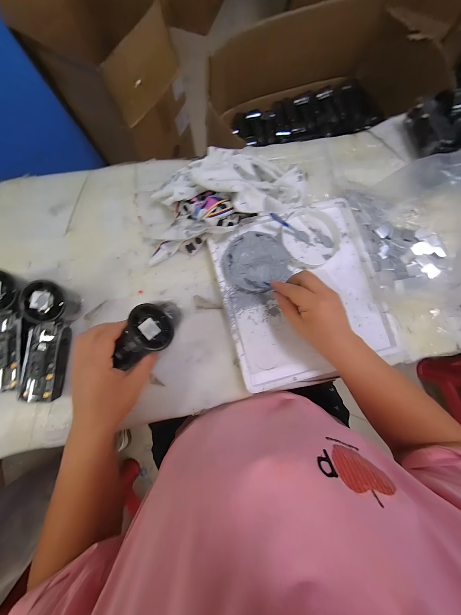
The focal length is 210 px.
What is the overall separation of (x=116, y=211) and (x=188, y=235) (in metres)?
0.14

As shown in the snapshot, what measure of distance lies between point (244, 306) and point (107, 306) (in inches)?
8.80

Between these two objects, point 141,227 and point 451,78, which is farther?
point 451,78

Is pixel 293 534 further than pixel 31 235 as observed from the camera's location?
No

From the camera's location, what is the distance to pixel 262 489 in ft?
0.62

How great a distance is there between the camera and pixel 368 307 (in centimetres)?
35.5

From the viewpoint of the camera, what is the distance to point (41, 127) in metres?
0.66

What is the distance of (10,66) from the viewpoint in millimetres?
565

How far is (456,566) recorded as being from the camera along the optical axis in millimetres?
141

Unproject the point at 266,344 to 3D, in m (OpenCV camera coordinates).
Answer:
(0.056, 0.058, 0.335)

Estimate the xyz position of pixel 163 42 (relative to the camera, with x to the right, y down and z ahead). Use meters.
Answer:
(-0.209, -0.822, 0.666)

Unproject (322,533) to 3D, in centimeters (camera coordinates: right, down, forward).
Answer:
(7.0, 17.2, 16.3)

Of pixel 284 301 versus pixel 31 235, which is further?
pixel 31 235

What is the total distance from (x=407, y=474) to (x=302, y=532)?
0.12 metres

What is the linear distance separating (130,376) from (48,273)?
0.775ft

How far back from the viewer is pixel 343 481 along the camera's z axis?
18.3 cm

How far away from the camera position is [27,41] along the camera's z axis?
0.60m

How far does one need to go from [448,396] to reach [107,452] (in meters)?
1.24

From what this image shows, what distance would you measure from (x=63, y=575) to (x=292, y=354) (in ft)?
1.15

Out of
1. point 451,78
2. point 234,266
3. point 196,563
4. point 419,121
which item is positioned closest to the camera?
point 196,563

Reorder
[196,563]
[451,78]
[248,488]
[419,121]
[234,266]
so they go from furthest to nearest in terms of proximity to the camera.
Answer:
[451,78] > [419,121] > [234,266] > [248,488] > [196,563]

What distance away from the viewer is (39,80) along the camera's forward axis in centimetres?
63.7

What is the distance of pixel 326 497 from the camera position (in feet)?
0.57
